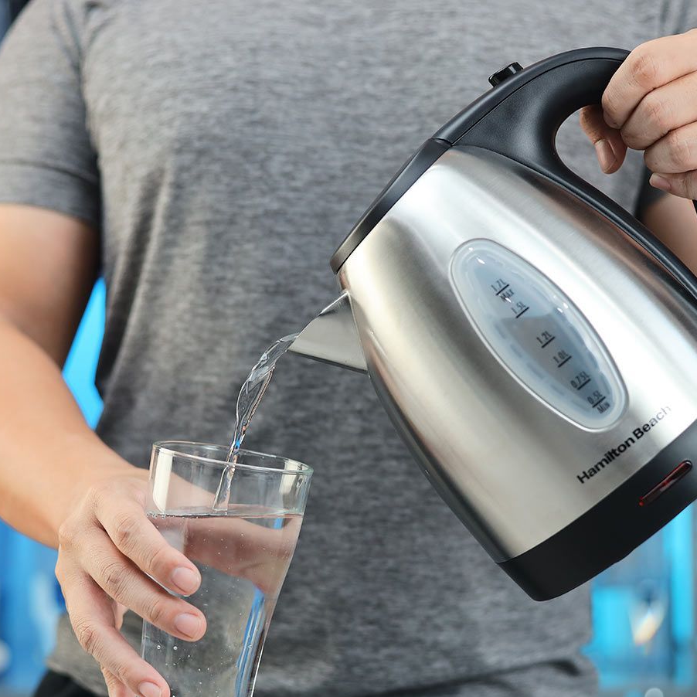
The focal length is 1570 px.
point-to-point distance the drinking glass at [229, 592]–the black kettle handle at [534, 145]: 0.267 m
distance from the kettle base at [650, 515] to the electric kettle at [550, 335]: 0.094 m
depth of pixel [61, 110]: 1.056 m
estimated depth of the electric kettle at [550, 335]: 0.718 m
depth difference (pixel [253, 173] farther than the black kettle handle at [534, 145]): 0.229 m
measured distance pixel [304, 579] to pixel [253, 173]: 0.259 m
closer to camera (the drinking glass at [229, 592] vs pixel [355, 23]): the drinking glass at [229, 592]
